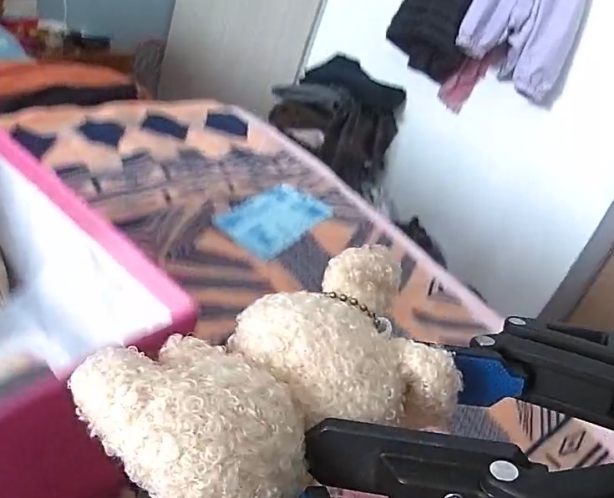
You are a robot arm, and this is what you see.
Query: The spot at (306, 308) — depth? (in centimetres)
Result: ~14.0 cm
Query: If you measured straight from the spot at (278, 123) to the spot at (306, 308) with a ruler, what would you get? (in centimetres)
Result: ~170.3 cm
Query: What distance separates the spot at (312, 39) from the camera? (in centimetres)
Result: ~189.2 cm
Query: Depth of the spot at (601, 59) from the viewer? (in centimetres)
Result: ~119.9 cm
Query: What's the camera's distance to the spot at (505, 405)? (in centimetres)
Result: ~38.2 cm
